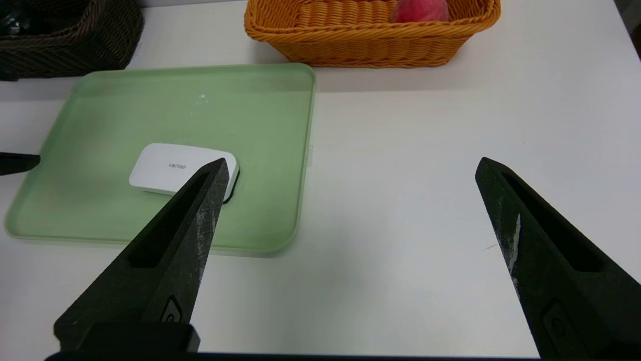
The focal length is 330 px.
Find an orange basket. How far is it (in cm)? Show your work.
Position in the image: (370, 34)
Endpoints: (247, 34), (474, 34)
Size in the image = 474 - 247 = 227 px
True size ≈ 25.6 cm
Depth = focal length · true size / size in the image = 330 · 25.6 / 227 = 37.2 cm
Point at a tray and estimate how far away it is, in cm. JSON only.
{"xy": [281, 150], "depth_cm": 40.5}
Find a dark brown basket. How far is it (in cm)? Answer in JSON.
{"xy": [65, 39], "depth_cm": 41.0}
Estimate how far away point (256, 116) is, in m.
0.435
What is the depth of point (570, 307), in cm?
6.9
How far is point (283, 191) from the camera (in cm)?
38.0
